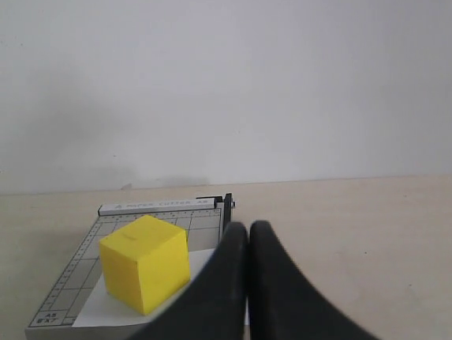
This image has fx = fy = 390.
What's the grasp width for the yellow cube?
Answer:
approx. 90 millimeters
